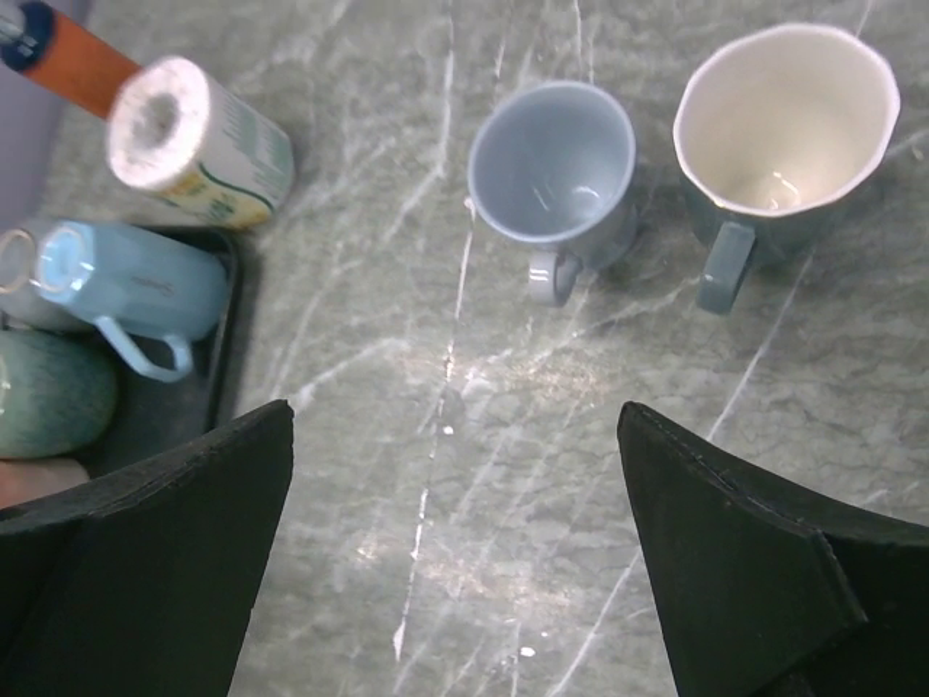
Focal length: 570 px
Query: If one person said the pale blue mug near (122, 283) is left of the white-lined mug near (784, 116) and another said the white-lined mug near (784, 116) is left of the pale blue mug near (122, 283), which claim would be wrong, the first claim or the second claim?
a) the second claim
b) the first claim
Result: a
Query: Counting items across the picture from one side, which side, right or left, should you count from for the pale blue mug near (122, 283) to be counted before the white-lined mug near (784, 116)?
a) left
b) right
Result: a
